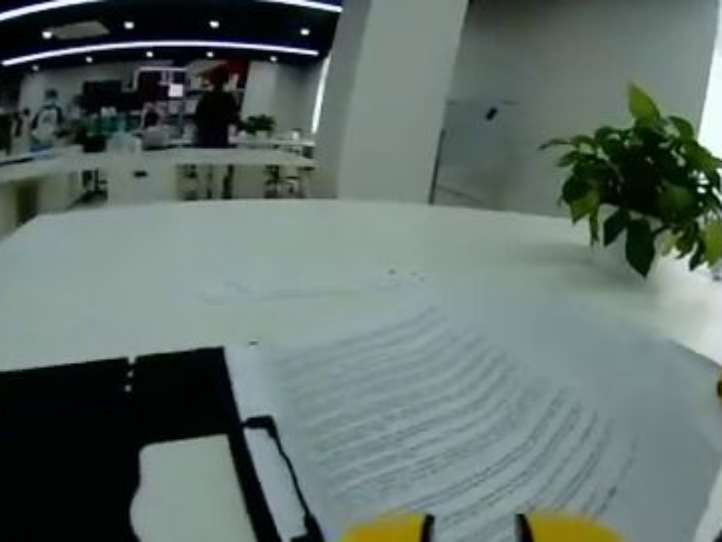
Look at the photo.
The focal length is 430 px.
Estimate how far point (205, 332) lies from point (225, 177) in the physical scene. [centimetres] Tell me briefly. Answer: Best guess: 456.7 cm.
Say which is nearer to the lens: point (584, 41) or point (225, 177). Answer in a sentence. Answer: Point (584, 41) is nearer the lens.
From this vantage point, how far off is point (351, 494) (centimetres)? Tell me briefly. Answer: Roughly 18.5 cm.
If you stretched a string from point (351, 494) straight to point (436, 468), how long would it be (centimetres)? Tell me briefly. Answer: Around 4.9 cm.
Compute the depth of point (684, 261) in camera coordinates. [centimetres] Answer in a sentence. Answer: That's 97.9 cm.
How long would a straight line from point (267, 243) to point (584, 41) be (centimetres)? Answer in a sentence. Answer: That's roughly 300.4 cm.
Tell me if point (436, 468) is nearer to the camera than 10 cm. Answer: Nope.
